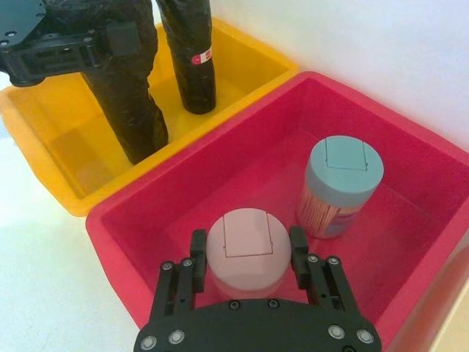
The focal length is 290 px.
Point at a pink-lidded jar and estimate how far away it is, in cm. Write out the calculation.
Position in the image: (247, 258)
Edge pixels: (207, 253), (291, 253)
Apparent size = 291 − 207 = 84 px
Real size ≈ 4.6 cm
Depth = focal length × real size / apparent size = 290 × 4.6 / 84 = 15.9 cm
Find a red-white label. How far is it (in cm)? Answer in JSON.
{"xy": [198, 56], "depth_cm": 27.6}
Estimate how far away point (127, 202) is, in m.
0.200
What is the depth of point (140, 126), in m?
0.249
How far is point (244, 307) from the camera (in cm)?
10.3
